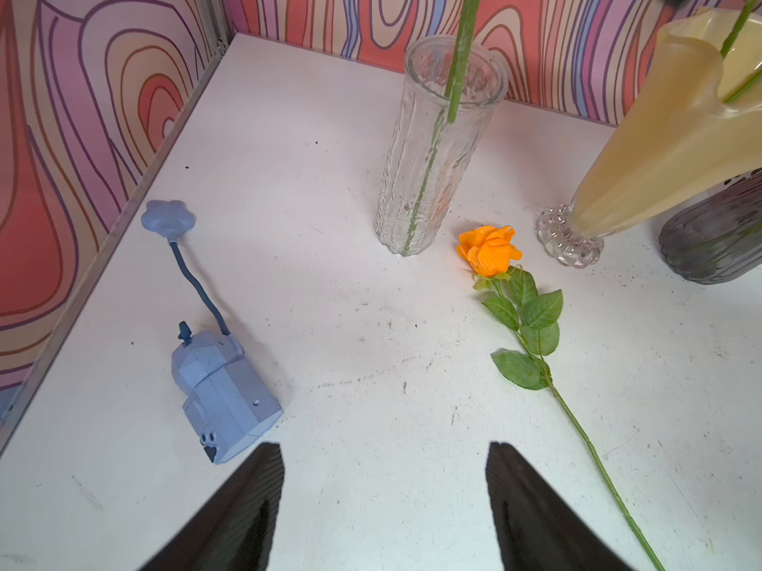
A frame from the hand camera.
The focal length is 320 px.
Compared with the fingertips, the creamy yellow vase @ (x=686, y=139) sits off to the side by 9.3 in right.
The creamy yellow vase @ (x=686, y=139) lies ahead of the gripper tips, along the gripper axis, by 8.1 in.
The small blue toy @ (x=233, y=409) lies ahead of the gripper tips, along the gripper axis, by 4.5 in.
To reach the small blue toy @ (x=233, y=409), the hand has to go left.
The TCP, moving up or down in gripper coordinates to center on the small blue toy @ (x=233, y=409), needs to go 4.1 in down.
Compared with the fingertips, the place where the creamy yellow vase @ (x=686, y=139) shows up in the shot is higher.
